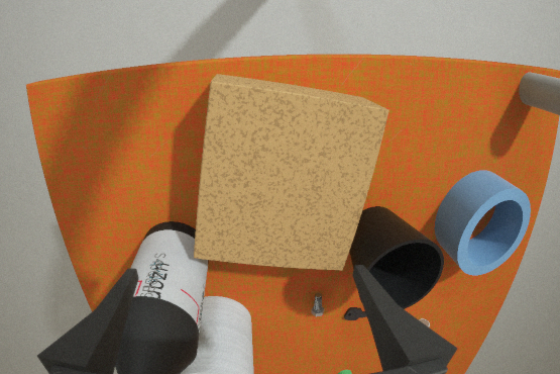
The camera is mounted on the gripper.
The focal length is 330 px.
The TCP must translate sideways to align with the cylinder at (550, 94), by 28.4 cm to the right.
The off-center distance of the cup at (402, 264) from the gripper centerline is 14.6 cm to the right.
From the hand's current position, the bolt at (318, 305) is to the right.
